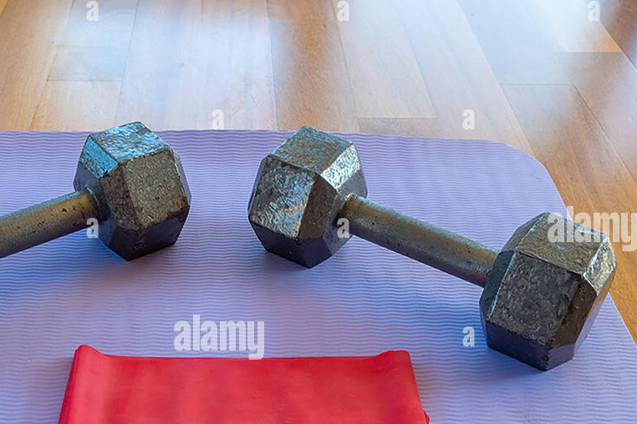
Depth to the dumbbell handle @ (419,239), please. [inches]
=> about 35.7 inches
Depth to the hexagonal dumbbell end @ (546,290), please. [inches]
=> about 33.0 inches
Depth to the point at (113,409), please. [inches]
=> about 33.3 inches
